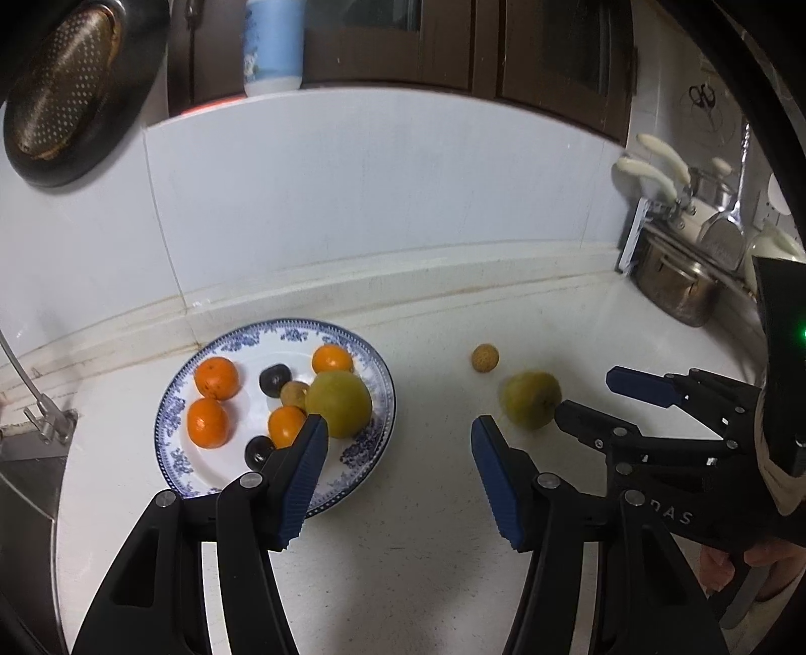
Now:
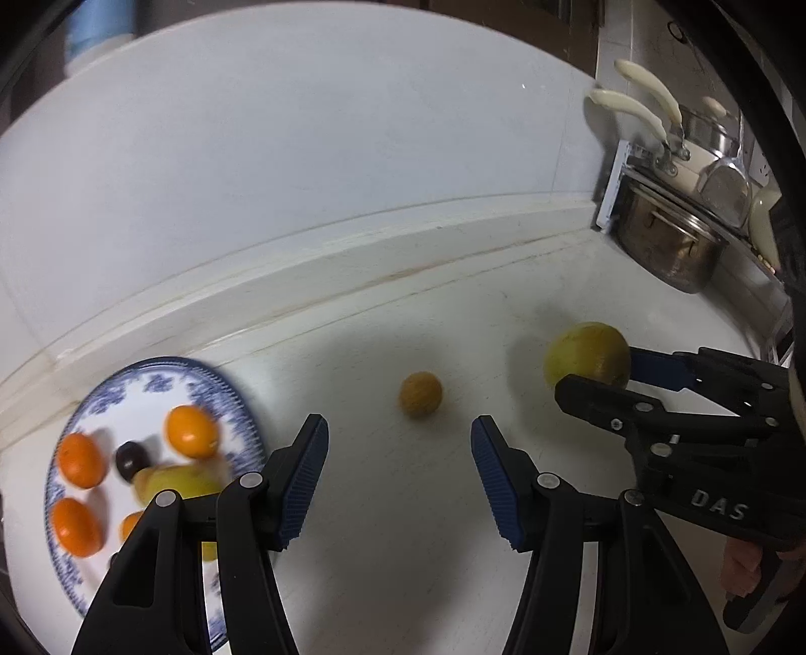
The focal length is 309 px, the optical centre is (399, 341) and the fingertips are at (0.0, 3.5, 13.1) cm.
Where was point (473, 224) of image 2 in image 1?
[522, 261]
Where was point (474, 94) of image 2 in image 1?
[531, 166]
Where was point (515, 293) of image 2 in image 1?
[549, 313]
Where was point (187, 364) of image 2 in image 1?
[320, 325]
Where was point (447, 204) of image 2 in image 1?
[505, 244]
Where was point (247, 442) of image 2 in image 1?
[374, 373]
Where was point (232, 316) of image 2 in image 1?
[353, 299]
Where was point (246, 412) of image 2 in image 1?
[375, 356]
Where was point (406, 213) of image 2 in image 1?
[477, 247]
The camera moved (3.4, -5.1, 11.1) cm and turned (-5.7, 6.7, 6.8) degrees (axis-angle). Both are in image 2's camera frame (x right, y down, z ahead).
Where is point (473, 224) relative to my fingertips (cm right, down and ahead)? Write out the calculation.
In image 1: (522, 261)
Lens distortion: small
Without the rotation = (522, 261) rotated by (5.7, -6.7, -6.8) degrees = (473, 219)
Disparity in y = 219 - 224 = -5 px, too small to triangulate
Depth by eye ~ 28.7 cm
Right of the camera ~ 7.4 cm
Down from the camera ~ -11.6 cm
From the fingertips = (right, down, depth) - fingertips = (7.4, -11.6, 28.7) - (0.0, 3.5, 13.1) = (7.4, -15.1, 15.6) cm
Between the fingers? no
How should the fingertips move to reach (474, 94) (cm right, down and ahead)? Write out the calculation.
In image 1: (531, 166)
Lens distortion: too large to triangulate
Depth by eye ~ 20.0 cm
Right of the camera ~ 6.5 cm
Down from the camera ~ -21.5 cm
From the fingertips = (right, down, depth) - fingertips = (6.5, -21.5, 20.0) - (0.0, 3.5, 13.1) = (6.5, -25.0, 6.9) cm
Between the fingers? no
